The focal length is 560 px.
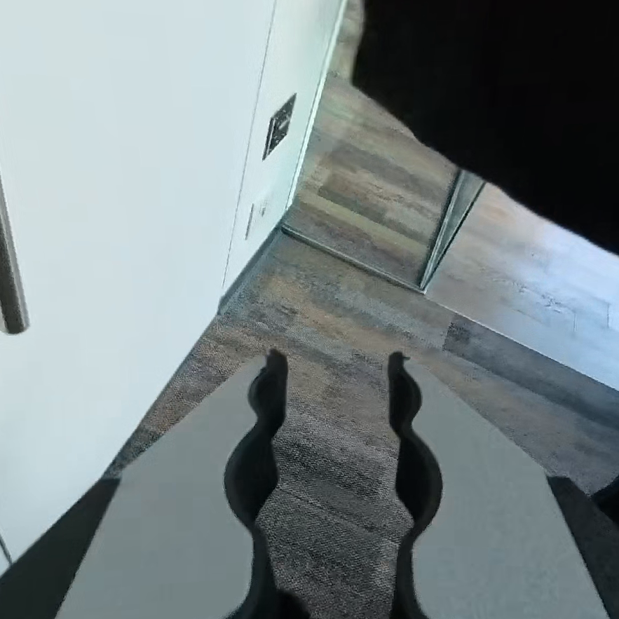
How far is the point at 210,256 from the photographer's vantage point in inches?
57.57

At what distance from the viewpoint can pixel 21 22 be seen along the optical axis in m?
0.590

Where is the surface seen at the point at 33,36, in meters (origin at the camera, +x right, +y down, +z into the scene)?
(-0.255, -0.241, 0.611)

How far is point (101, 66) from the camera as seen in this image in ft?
2.406

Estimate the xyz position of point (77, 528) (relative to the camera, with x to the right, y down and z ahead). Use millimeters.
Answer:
(-34, 33, 81)

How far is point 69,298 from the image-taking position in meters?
0.856

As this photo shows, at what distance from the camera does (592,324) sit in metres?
2.230

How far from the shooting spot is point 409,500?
0.102 m

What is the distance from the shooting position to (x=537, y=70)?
0.260 m

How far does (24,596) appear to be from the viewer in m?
0.070

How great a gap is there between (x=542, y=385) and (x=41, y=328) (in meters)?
1.634

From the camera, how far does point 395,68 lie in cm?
29.8

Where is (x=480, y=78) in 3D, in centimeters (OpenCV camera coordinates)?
(7.8, -9.8, 27.4)
